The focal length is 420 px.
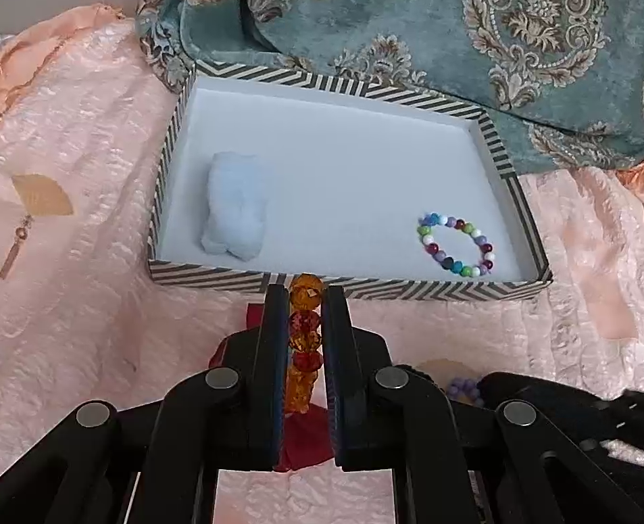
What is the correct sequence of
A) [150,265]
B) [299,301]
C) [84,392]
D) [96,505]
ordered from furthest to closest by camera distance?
[150,265]
[84,392]
[299,301]
[96,505]

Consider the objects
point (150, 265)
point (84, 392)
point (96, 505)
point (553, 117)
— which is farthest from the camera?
point (553, 117)

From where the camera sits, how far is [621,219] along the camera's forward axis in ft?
1.403

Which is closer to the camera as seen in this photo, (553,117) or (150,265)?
(150,265)

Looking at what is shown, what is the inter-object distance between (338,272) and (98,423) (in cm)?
26.4

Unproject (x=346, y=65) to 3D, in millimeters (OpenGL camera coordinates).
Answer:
(30, 222, -437)

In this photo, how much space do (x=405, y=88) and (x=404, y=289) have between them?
25.6cm

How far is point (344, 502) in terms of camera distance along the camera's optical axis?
0.759 feet

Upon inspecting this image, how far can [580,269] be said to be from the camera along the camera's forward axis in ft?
1.296

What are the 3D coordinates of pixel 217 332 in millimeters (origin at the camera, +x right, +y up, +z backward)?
(-70, -49, -275)

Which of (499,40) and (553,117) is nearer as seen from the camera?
(499,40)

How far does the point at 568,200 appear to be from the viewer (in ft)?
1.435

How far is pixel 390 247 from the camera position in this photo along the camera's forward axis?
34.8 centimetres

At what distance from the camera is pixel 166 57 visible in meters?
0.386

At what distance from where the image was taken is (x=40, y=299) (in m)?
0.252

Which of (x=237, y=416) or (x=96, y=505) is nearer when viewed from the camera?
(x=96, y=505)

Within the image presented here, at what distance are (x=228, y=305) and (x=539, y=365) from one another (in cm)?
26.3

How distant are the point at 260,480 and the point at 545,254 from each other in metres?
0.296

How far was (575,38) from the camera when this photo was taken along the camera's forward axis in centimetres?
40.7

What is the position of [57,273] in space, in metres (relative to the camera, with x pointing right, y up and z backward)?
(-0.196, -0.015, -0.266)

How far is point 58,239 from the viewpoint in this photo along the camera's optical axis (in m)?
0.281

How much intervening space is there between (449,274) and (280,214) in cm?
15.3

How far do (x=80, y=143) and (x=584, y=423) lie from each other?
16.90 inches
